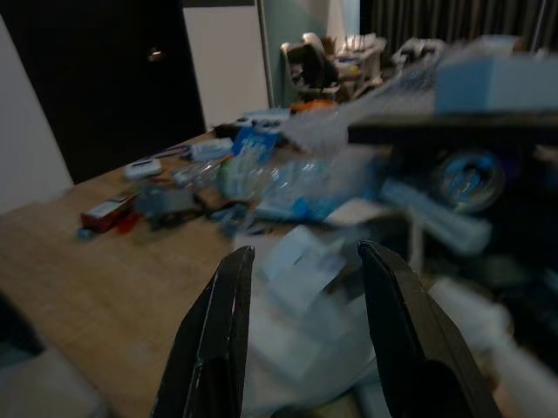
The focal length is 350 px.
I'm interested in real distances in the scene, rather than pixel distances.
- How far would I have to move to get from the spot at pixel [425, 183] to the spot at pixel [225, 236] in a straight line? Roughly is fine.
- 9 in.
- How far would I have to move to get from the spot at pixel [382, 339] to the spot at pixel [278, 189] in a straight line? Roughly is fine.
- 14 in.
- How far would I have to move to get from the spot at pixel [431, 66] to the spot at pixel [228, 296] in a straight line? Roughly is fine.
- 16 in.
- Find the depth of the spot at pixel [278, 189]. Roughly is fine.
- 18 in.
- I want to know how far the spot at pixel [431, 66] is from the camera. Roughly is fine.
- 16 in.
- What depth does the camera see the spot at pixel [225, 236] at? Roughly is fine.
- 17 in.
